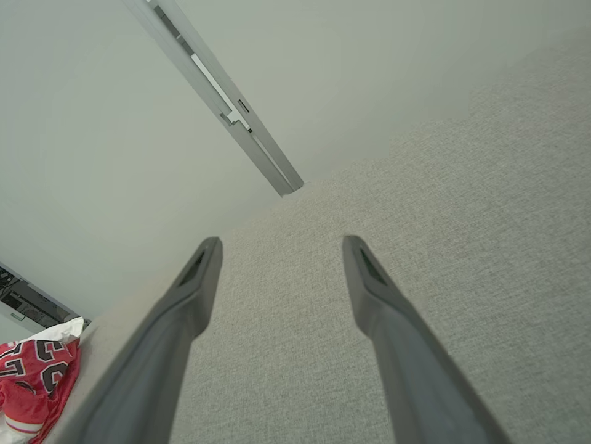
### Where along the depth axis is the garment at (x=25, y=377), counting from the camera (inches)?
about 15.6 inches

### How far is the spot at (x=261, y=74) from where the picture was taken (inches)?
about 26.0 inches

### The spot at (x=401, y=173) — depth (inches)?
about 13.7 inches

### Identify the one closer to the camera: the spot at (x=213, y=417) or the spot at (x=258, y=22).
the spot at (x=213, y=417)

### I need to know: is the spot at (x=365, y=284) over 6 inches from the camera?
no

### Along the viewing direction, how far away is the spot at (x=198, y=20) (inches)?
about 23.6 inches

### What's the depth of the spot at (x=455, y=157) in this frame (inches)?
about 12.5 inches

